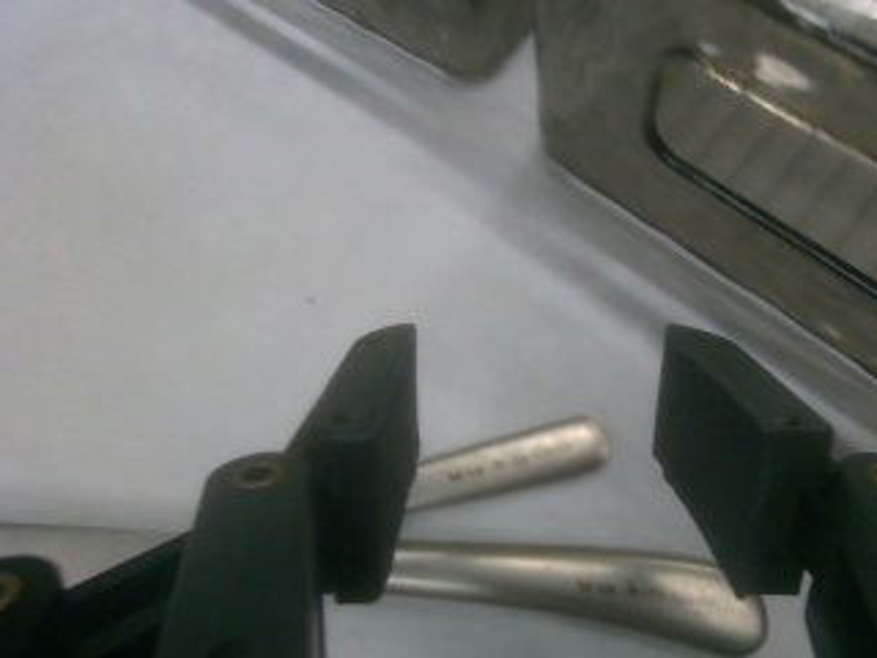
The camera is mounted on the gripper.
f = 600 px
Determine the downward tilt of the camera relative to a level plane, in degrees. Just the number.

69

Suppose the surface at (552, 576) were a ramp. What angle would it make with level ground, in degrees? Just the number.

9

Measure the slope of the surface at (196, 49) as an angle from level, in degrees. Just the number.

0

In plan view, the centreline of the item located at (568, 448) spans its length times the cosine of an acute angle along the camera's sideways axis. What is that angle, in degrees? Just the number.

13

